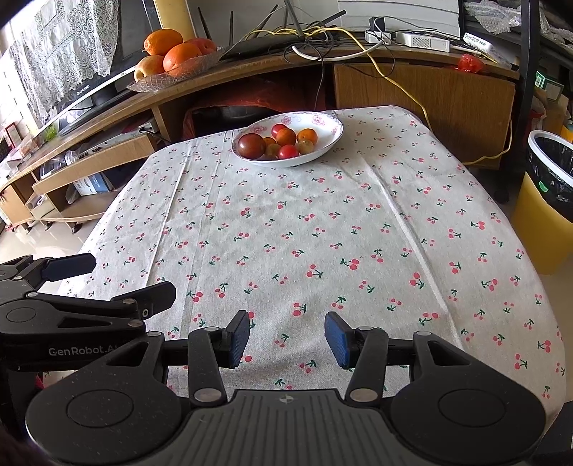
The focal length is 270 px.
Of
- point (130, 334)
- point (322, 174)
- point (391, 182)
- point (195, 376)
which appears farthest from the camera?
point (322, 174)

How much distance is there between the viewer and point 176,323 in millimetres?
241

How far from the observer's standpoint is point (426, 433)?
0.039 metres

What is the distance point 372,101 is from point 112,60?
0.779m

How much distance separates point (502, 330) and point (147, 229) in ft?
1.470

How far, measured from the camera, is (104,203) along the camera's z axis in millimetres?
738

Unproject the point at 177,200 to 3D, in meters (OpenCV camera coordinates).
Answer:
(-0.174, -0.081, 0.385)

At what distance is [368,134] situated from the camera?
423 mm

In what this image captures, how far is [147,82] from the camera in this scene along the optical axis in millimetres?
399

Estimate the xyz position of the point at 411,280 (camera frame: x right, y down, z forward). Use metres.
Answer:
(0.116, 0.027, 0.230)

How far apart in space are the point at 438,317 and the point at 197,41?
666 mm

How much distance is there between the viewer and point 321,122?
0.435 m

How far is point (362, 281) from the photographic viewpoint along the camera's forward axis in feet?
0.791

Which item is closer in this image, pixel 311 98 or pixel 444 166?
pixel 444 166

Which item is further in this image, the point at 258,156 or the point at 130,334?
the point at 258,156

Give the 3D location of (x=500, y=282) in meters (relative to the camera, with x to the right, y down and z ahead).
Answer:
(0.208, 0.029, 0.198)

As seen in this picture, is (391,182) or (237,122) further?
(237,122)

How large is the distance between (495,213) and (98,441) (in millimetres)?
366

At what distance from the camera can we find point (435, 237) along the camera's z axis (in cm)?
25.5

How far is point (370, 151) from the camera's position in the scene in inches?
15.22

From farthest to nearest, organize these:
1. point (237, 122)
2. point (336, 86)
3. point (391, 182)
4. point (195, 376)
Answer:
1. point (237, 122)
2. point (336, 86)
3. point (391, 182)
4. point (195, 376)

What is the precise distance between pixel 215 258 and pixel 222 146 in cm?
28.5

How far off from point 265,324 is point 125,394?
0.184m
